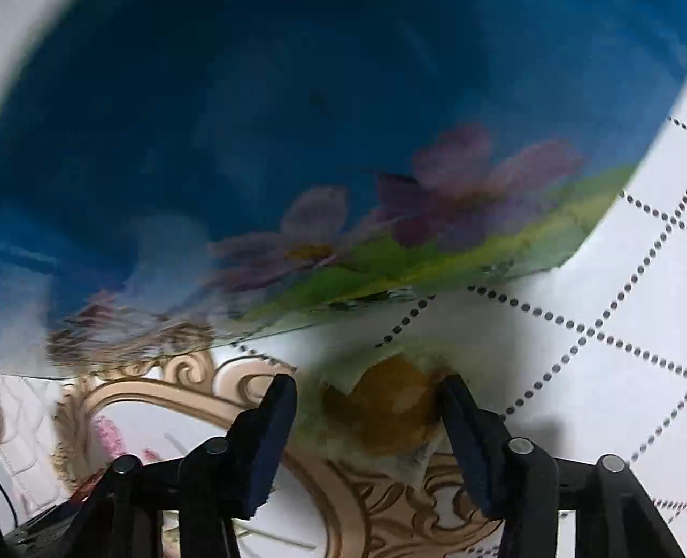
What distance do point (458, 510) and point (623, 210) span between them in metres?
0.129

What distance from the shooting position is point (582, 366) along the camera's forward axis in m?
0.086

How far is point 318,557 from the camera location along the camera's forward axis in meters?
0.108

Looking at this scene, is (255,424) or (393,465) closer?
(255,424)

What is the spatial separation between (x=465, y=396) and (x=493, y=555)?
8.6 cm

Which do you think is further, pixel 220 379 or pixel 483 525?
pixel 220 379

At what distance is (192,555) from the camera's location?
3.8 cm

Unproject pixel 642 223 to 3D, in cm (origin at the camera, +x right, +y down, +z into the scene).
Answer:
(10.7, -2.3, 8.1)

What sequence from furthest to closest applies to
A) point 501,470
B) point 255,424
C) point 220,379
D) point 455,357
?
point 220,379 → point 455,357 → point 255,424 → point 501,470

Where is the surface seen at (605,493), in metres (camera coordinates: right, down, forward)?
(0.055, 0.045, 0.041)

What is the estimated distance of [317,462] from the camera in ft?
0.374

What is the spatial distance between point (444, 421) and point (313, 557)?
0.093 meters

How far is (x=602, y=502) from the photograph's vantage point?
1.56 inches

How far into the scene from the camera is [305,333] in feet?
0.404

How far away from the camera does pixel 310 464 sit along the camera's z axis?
0.375 ft

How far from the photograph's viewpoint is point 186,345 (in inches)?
4.68

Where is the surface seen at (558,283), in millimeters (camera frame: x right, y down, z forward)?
(70, 0, 92)

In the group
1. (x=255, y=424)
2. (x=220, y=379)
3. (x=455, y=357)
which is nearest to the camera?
(x=255, y=424)

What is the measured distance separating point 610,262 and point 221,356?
0.514 ft

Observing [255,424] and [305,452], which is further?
[305,452]

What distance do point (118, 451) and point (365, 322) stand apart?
18.2 centimetres

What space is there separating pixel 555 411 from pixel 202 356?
143 millimetres

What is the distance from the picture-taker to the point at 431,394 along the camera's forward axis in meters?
0.100
